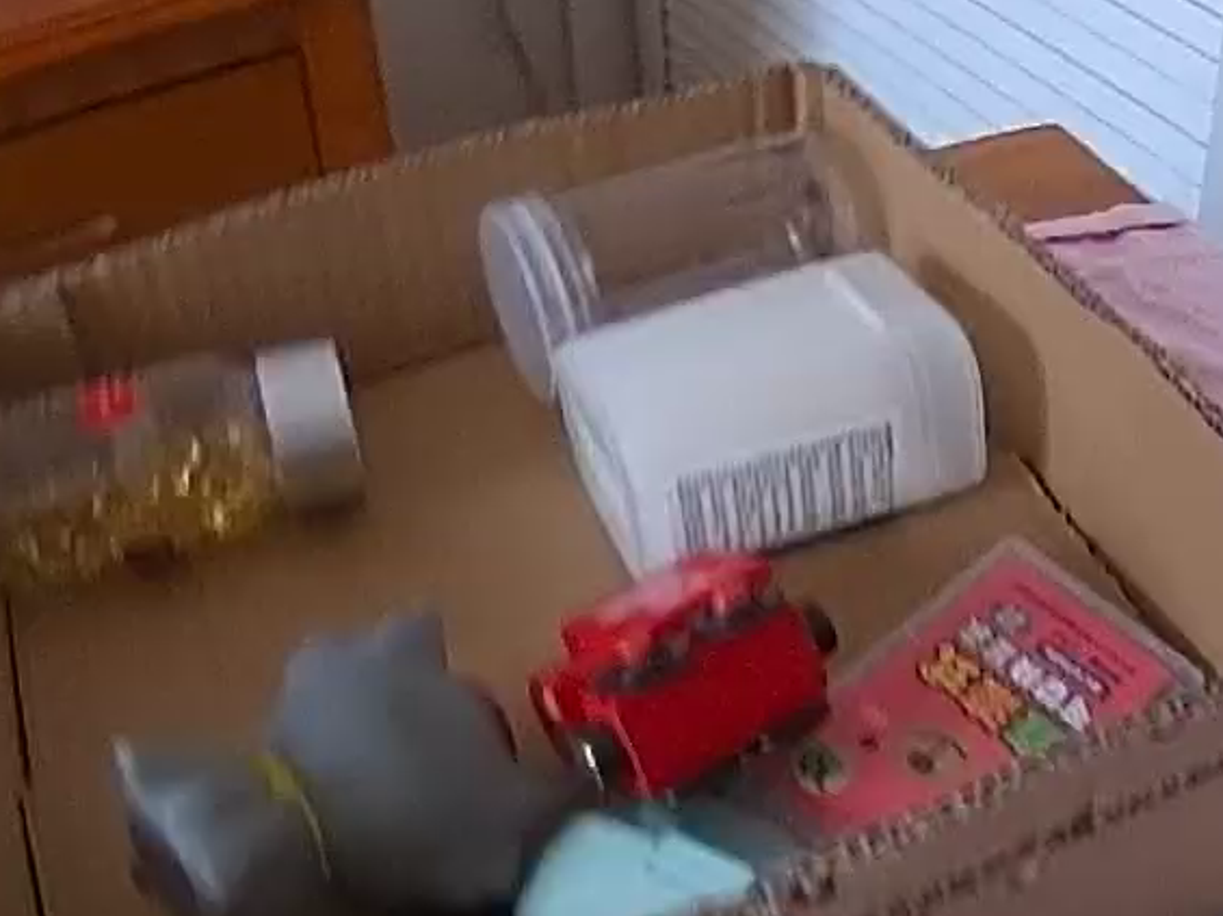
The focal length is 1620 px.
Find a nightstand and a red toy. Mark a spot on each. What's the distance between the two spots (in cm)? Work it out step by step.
Nightstand: pixel (11, 100), depth ≈ 86.3 cm
Red toy: pixel (685, 665), depth ≈ 28.6 cm
Offset in the image plane ≈ 45.1 cm
Depth offset = 86.3 - 28.6 = 57.7 cm
Total distance = sqrt(offset in the image plane^2 + depth offset^2) = sqrt(45.1^2 + 57.7^2) = 73.2 cm
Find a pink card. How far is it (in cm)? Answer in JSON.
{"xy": [1009, 657], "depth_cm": 32.2}
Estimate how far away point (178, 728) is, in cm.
35.4
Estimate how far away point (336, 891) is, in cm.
28.2
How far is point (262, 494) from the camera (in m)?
0.38
